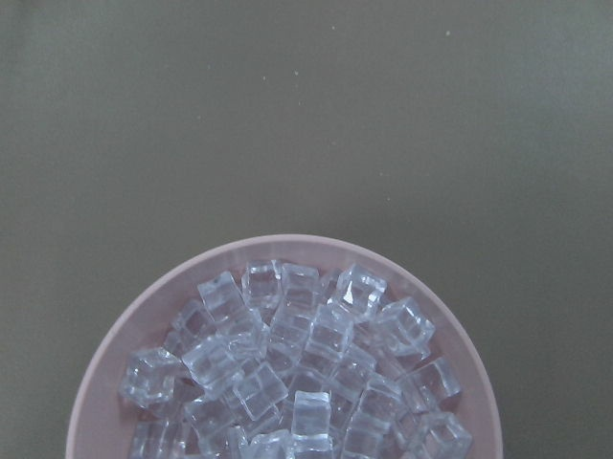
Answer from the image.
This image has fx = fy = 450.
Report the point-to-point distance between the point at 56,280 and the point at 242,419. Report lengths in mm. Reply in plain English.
That's roughly 165 millimeters.

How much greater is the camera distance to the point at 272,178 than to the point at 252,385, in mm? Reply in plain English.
Looks like 83 millimeters.

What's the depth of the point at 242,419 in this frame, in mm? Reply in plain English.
Its depth is about 244 millimeters.

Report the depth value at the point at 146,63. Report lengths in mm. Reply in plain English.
I'd estimate 338 millimeters.

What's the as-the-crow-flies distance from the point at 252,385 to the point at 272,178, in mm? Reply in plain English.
Looks like 149 millimeters.

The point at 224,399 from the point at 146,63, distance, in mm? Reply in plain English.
That's roughly 251 millimeters.

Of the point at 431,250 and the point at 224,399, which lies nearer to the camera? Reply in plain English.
The point at 224,399, it seems.

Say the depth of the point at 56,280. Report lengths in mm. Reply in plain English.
I'd estimate 305 millimeters.

